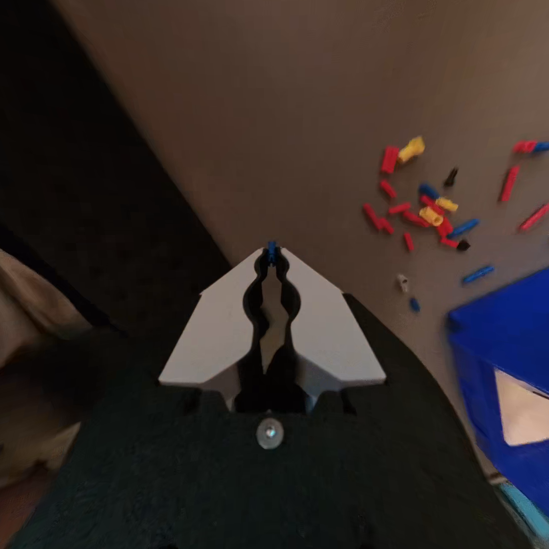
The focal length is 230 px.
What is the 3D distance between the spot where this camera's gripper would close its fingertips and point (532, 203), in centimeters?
20.7

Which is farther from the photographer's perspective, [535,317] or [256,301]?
[535,317]

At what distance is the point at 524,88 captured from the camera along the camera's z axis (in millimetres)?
145

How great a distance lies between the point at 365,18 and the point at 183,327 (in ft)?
0.60

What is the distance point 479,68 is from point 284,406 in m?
0.28

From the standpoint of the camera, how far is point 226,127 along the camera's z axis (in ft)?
0.47

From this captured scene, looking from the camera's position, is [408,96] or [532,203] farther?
[532,203]

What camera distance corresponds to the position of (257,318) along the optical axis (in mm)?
188

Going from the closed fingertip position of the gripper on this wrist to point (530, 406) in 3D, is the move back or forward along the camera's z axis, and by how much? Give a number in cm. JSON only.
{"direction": "forward", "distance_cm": 8.8}

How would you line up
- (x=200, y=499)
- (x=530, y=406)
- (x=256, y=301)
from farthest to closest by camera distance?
(x=530, y=406) > (x=256, y=301) > (x=200, y=499)

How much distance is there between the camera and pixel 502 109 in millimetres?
149

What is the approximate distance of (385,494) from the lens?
41 mm

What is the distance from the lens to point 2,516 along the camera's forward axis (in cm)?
28.0

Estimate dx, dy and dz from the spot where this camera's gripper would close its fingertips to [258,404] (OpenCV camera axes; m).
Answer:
(-0.015, 0.144, 0.076)

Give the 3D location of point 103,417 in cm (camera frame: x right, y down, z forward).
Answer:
(-4.2, 3.5, 5.6)

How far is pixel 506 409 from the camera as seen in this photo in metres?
0.24

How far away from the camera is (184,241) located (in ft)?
0.50

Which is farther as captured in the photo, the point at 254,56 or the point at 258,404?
the point at 258,404

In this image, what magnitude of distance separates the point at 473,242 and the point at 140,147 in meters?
0.25

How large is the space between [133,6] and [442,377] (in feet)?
1.28

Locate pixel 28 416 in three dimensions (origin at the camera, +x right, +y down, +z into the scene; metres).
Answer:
(-0.270, 0.155, 0.252)

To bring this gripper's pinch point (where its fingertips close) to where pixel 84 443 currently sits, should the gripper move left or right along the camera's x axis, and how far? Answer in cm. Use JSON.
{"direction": "left", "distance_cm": 4.2}

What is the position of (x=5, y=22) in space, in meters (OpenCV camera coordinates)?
(-0.120, -0.112, 0.102)

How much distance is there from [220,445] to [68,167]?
160 mm

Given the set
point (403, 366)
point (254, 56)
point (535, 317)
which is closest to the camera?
point (403, 366)

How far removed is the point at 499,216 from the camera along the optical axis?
0.18 m

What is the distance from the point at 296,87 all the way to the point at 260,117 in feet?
0.09
